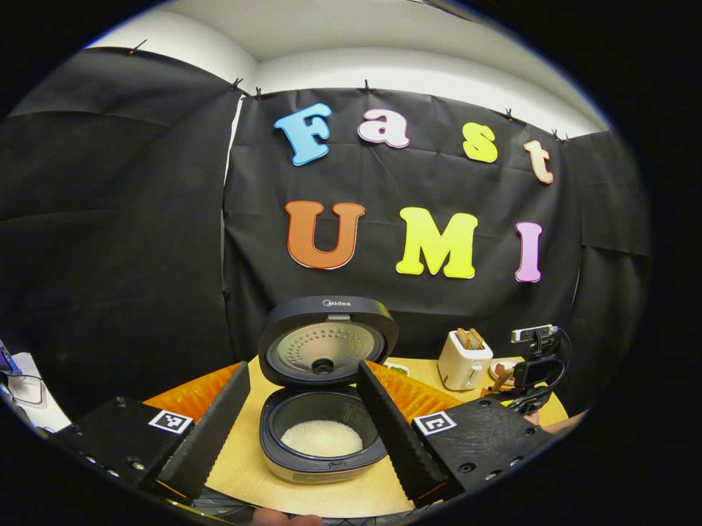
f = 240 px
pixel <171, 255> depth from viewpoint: 62.9 cm
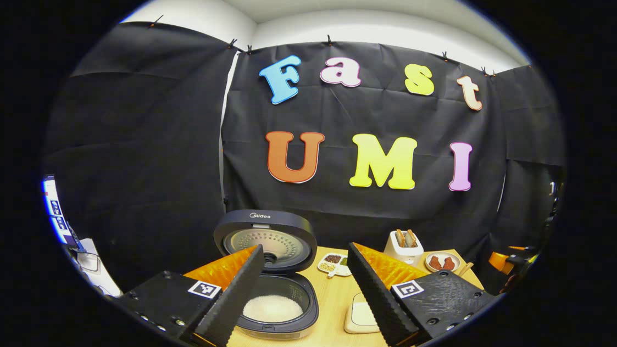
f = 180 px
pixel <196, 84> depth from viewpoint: 66.9 cm
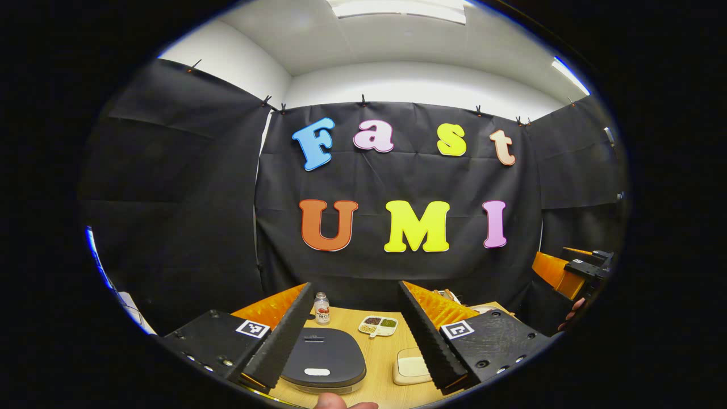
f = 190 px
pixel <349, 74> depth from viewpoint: 106.4 cm
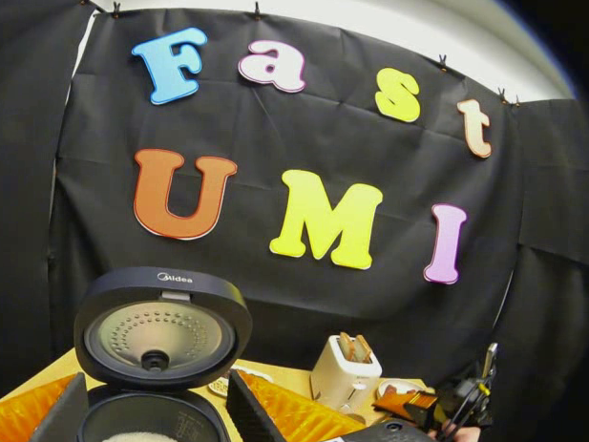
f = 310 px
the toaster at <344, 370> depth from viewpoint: 59.8 cm
